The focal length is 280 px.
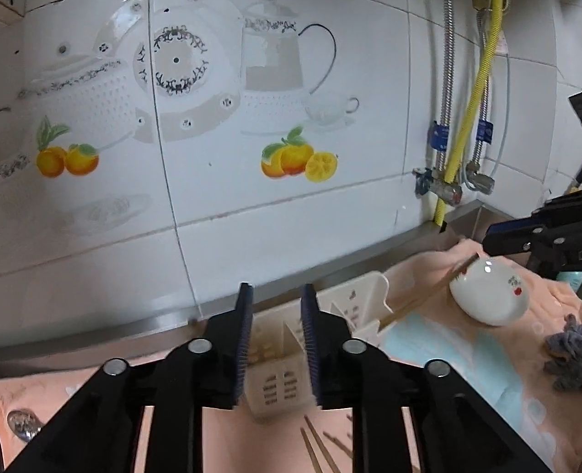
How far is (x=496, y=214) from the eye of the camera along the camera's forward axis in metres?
0.531

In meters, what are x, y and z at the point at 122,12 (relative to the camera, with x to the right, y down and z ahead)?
(-0.142, -0.190, 0.150)

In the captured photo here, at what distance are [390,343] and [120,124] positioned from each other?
0.455 m

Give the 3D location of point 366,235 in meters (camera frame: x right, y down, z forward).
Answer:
(0.116, -0.001, 0.424)

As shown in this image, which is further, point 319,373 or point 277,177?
point 277,177

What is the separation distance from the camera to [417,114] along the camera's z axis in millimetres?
364

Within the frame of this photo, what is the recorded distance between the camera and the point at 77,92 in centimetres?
16.5

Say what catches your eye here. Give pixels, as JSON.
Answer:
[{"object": "grey rag", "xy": [573, 358]}]

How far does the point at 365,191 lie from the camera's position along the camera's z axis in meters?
0.380

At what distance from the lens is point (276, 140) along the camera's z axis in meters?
0.284

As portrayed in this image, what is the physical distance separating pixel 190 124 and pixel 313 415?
0.361 meters

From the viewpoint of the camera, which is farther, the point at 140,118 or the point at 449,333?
the point at 449,333

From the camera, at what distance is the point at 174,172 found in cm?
24.8

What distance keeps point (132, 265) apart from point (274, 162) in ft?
0.623

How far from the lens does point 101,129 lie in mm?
193

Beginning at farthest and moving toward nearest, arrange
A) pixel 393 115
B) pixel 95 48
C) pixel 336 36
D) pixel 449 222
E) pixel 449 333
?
pixel 449 222 > pixel 449 333 > pixel 393 115 > pixel 336 36 > pixel 95 48

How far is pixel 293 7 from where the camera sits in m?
0.217
